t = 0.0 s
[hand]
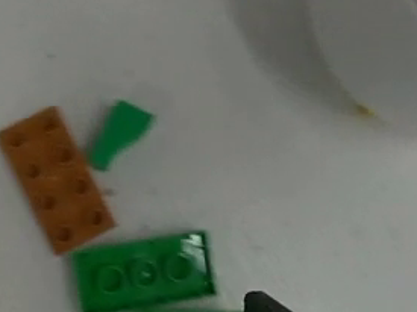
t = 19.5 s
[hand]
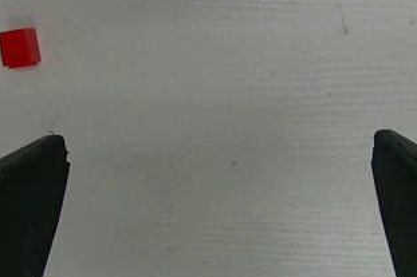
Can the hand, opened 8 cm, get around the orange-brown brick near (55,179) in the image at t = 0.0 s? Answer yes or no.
yes
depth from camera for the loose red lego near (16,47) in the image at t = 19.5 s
The image puts the loose red lego near (16,47) in the image at t = 19.5 s at a depth of 28.9 cm.
